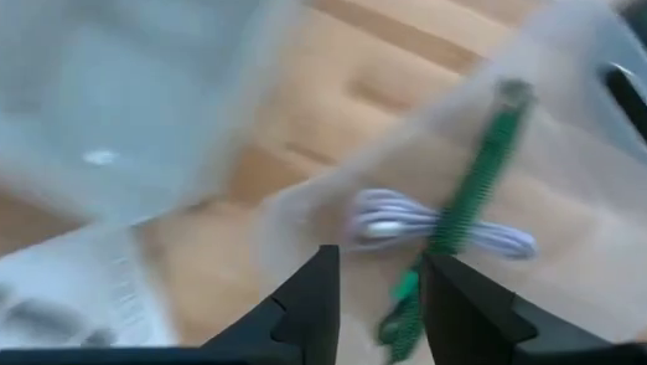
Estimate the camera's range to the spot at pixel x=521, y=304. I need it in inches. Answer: Looks like 2.7 in.
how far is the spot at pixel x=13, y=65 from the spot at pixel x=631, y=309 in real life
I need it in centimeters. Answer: About 39.7 cm apart.
